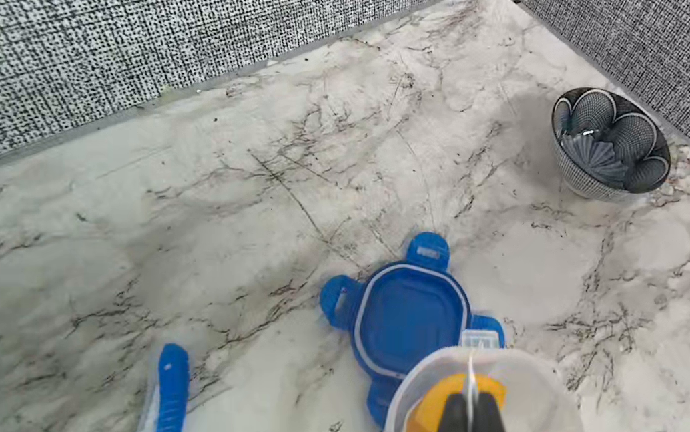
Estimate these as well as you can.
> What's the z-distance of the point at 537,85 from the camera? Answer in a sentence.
From where the picture was taken, the point at 537,85 is about 0.449 meters away.
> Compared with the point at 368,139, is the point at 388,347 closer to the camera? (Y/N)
Y
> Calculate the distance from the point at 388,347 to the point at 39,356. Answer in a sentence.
The point at 388,347 and the point at 39,356 are 0.197 meters apart.
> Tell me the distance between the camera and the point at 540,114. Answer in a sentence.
The depth of the point at 540,114 is 0.428 meters.
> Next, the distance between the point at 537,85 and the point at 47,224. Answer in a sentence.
The 3D distance between the point at 537,85 and the point at 47,224 comes to 0.430 meters.
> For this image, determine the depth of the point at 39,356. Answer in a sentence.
The point at 39,356 has a depth from the camera of 0.316 meters.
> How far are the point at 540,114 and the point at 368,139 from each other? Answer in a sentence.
Measured in 3D, the distance from the point at 540,114 to the point at 368,139 is 0.185 meters.
